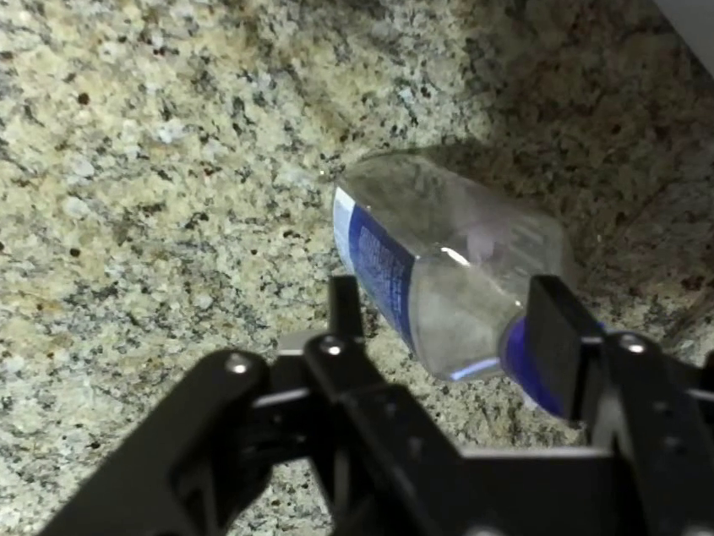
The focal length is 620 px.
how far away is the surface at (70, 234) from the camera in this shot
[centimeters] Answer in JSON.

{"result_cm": 29.7}

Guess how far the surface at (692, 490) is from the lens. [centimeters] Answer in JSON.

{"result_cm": 7.9}

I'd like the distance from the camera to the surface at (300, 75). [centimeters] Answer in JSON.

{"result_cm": 30.2}

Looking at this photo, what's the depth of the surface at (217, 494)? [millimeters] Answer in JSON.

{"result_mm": 104}

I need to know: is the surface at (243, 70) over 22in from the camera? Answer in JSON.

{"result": false}

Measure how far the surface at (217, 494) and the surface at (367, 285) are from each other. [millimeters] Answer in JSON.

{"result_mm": 178}

